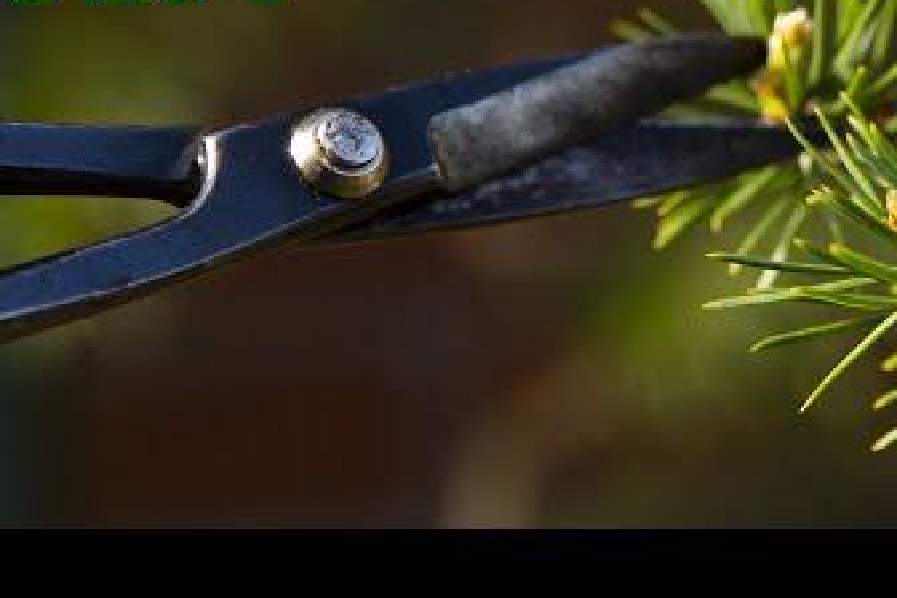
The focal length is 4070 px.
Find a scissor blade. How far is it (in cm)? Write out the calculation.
Pixel: (593, 174)
Edges: (327, 238), (791, 137)
Apparent span = sqrt((791 - 327)^2 + (238 - 137)^2) = 475 px
Physical span ≈ 5.2 cm
Depth = focal length * physical span / apparent span = 4070 * 5.2 / 475 = 44.6 cm
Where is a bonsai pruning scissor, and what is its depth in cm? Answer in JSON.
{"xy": [300, 180], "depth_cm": 43.3}
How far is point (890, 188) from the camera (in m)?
0.394
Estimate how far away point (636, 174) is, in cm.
44.2
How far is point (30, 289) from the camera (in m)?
0.408
